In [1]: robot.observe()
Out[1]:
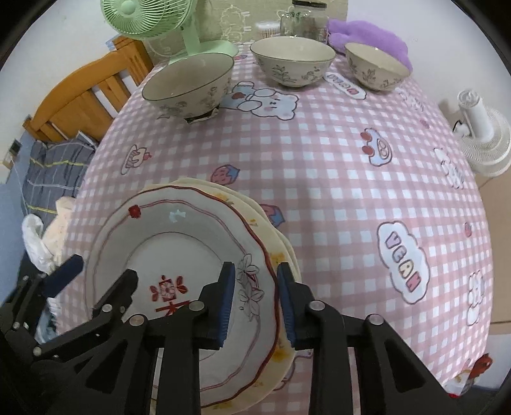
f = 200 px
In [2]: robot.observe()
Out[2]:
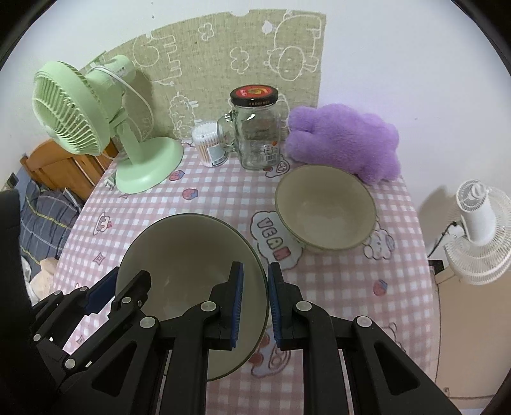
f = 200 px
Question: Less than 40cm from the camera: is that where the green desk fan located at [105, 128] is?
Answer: Yes

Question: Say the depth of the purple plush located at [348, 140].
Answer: Around 27.9cm

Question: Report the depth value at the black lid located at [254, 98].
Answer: Around 23.6cm

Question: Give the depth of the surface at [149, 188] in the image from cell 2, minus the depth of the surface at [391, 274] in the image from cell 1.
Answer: 19.1cm

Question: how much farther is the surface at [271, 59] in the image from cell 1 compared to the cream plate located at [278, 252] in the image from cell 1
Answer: Around 6.8cm

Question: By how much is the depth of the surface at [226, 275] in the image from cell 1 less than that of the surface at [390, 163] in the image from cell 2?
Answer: 18.7cm

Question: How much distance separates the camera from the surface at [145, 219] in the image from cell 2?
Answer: Around 30.9cm

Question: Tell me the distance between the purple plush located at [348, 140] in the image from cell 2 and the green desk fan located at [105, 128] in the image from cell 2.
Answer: Around 38.1cm

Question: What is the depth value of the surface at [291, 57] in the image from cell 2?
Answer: Around 25.2cm

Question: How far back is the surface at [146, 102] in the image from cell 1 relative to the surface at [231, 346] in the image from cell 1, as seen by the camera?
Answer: Around 18.3cm

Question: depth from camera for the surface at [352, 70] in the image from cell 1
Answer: Around 23.2cm

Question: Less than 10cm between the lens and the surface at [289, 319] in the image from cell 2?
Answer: Yes

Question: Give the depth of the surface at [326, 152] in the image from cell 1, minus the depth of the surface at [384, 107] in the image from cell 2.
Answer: -7.1cm

